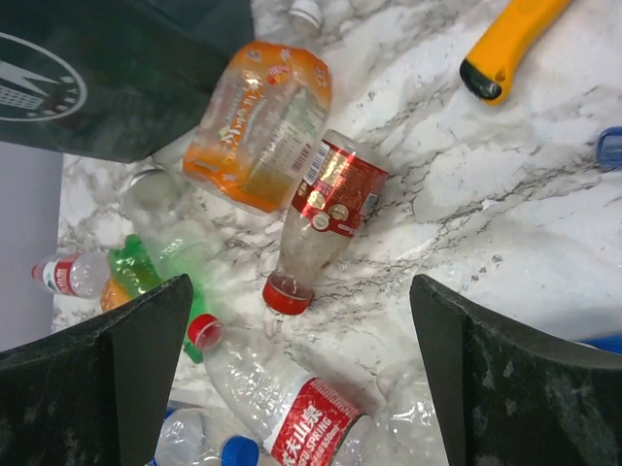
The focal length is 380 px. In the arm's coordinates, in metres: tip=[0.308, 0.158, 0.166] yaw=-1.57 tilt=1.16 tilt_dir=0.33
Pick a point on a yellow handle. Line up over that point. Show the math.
Yellow handle: at (496, 55)
Spot straight below the gripper: (437, 292)
Offset right in the image ~ 0.059 m
Offset up in the image ~ 0.146 m
Image right, in the arm's axes = (cos(yaw), sin(yaw)) = (cos(-1.57), sin(-1.57)) = (0.001, -1.000)
Image up, in the arm's axes = (-sin(yaw), cos(yaw)) = (1.000, 0.001)
Move = offset right * image right + offset up * image up = 0.059 * (0.001, -1.000) + 0.146 * (1.000, 0.001) = (0.146, -0.059) m
Goal = tip + move = (0.308, 0.158) + (0.146, -0.059) = (0.454, 0.099) m
Length of the move = sqrt(0.146**2 + (-0.059)**2) = 0.157 m
Lined up before the move (within 0.02 m)? 0.157 >= 0.02, so no
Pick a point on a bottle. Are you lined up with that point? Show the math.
Bottle: at (337, 193)
Spot straight below the gripper: (437, 292)
Offset right in the image ~ -0.047 m
Offset up in the image ~ 0.069 m
Image right, in the arm's axes = (cos(yaw), sin(yaw)) = (cos(-1.57), sin(-1.57)) = (0.001, -1.000)
Image up, in the arm's axes = (-sin(yaw), cos(yaw)) = (1.000, 0.001)
Move = offset right * image right + offset up * image up = -0.047 * (0.001, -1.000) + 0.069 * (1.000, 0.001) = (0.069, 0.047) m
Goal = tip + move = (0.308, 0.158) + (0.069, 0.047) = (0.377, 0.205) m
Length of the move = sqrt(0.069**2 + 0.047**2) = 0.083 m
Lined up (within 0.02 m)? 0.083 >= 0.02, so no
